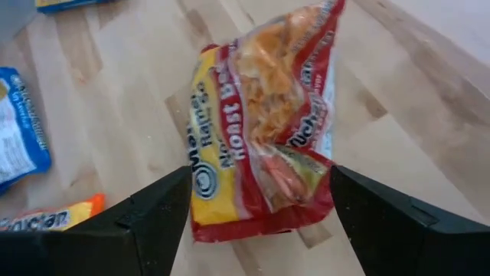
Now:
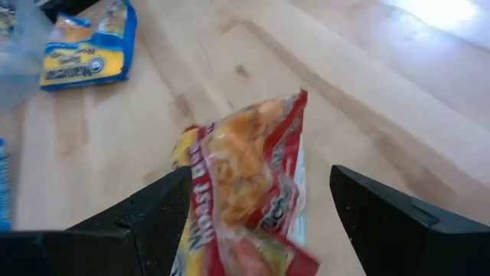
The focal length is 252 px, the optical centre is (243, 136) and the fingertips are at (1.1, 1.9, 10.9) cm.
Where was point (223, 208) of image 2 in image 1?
[253, 126]
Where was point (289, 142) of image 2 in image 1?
[320, 58]
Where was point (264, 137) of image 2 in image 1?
[295, 52]
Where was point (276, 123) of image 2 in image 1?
[308, 35]
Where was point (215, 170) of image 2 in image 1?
[245, 88]
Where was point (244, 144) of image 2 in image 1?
[275, 60]
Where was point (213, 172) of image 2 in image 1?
[243, 91]
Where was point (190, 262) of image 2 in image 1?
[224, 176]
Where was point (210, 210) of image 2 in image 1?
[240, 130]
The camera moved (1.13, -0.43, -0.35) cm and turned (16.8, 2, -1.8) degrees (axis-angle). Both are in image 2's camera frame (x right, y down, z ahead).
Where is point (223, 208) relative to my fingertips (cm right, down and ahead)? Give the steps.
Match in image 1: (253, 126)
Lens distortion: small
Without the rotation = (253, 126) rotated by (-16.8, -2, 1.8) degrees = (243, 201)
Disparity in x = 243 − 223 = 20 px
Pixels from centre = 243 − 243 = 0 px
Depth = (focal length × move right − pixels from centre × move ahead) / disparity = (252 × 1.13 − 0 × (-0.35)) / 20 = (284.76 − 0) / 20 = 284.76 / 20 = 14.2 cm
Right of the camera = (x − centre x) × depth / focal length = (223 − 243) × 14.2 / 252 = -1.1 cm
Down from the camera = (y − centre y) × depth / focal length = (208 − 136) × 14.2 / 252 = 4.1 cm
From the fingertips = (right, down, depth) − fingertips = (-1.1, 4.1, 14.2) − (1.1, 1.9, 10.9) = (-2.2, 2.2, 3.3) cm
Between the fingers? no
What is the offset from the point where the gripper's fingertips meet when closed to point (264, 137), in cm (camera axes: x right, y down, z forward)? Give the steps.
Match in image 1: (295, 52)
Lens distortion: small
Without the rotation = (295, 52) rotated by (-16.8, -2, 1.8) degrees = (285, 130)
Disparity in x = 285 − 264 = 21 px
Pixels from centre = 285 − 243 = 42 px
Depth = (focal length × move right − pixels from centre × move ahead) / disparity = (252 × 1.13 − 42 × (-0.35)) / 21 = (284.76 − (-14.7)) / 21 = 299.46 / 21 = 14.3 cm
Right of the camera = (x − centre x) × depth / focal length = (264 − 243) × 14.3 / 252 = 1.2 cm
Down from the camera = (y − centre y) × depth / focal length = (137 − 136) × 14.3 / 252 = 0.1 cm
From the fingertips = (right, down, depth) − fingertips = (1.2, 0.1, 14.3) − (1.1, 1.9, 10.9) = (0.1, -1.8, 3.4) cm
Between the fingers? no
